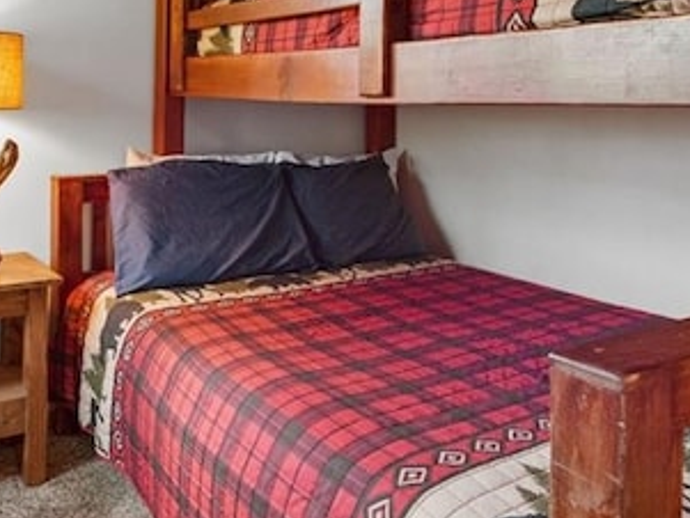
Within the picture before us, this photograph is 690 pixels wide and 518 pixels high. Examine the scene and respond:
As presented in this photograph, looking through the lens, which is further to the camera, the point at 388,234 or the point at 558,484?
the point at 388,234

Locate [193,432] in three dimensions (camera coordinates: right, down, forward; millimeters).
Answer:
(-343, 384, 1699)

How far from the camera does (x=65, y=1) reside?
2490mm

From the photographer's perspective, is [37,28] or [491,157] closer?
[37,28]

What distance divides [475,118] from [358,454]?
200 centimetres

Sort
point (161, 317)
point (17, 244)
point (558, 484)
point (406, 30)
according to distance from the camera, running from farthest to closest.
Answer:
1. point (17, 244)
2. point (161, 317)
3. point (406, 30)
4. point (558, 484)

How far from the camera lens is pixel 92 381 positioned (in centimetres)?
222

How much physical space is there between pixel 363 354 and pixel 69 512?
3.17ft

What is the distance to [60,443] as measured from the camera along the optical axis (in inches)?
97.2

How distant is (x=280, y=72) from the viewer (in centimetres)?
211

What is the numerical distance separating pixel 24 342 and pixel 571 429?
5.96 ft

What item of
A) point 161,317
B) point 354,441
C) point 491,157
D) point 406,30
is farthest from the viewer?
point 491,157

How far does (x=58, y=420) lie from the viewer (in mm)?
2518

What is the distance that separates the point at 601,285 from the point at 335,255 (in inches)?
35.7

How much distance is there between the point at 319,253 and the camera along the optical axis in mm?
2646

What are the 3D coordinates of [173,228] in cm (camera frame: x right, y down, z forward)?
(-55, -10, 234)

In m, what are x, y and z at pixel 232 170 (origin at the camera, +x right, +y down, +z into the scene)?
(-0.39, -0.31, 2.56)

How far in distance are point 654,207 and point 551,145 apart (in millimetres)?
421

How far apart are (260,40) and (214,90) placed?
0.28 m

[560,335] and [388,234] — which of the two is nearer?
[560,335]

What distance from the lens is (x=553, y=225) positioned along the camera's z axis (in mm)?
2882

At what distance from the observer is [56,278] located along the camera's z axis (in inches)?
85.6

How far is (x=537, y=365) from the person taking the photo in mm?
1866
